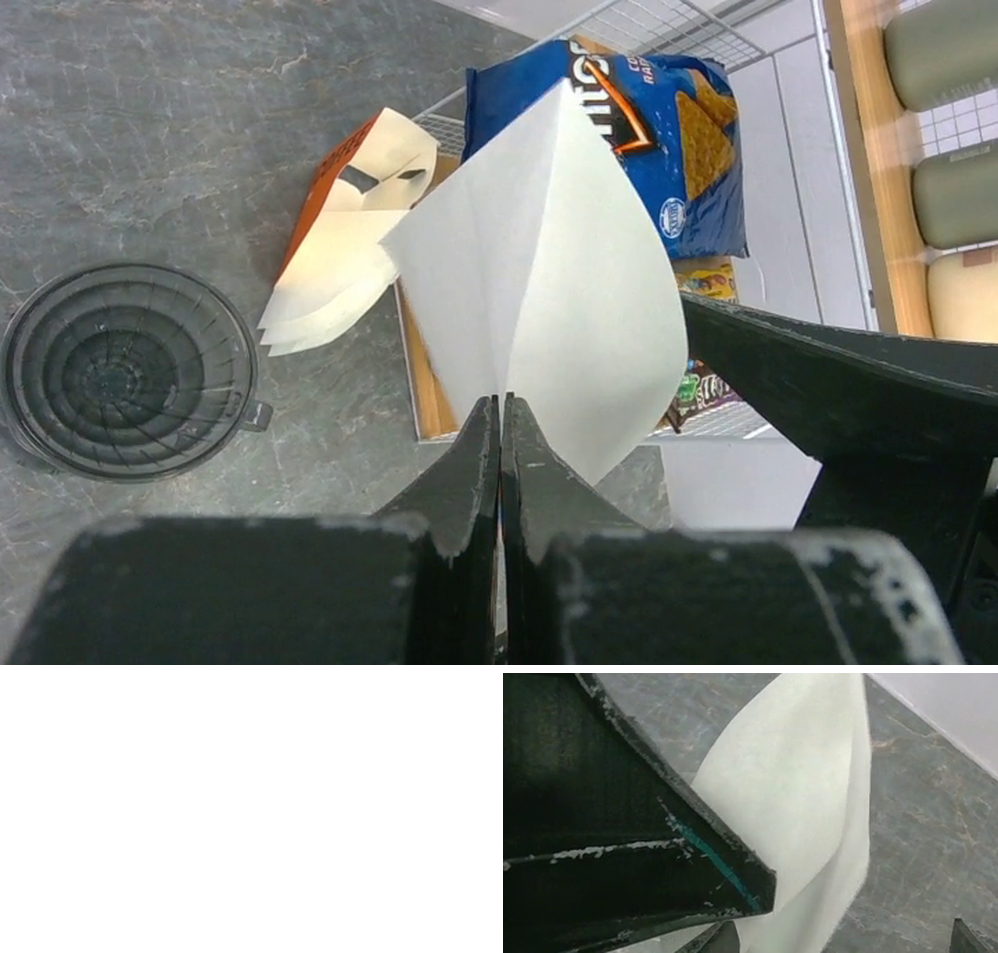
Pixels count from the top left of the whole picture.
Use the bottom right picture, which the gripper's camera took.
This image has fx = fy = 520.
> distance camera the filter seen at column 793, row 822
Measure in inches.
~5.9 in
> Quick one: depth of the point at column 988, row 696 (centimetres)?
~58.8 cm
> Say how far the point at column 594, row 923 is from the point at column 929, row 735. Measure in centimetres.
~61.5 cm
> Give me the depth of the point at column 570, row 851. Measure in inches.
~4.8 in
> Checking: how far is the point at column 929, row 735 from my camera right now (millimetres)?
~667 mm
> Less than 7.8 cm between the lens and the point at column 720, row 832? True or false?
false
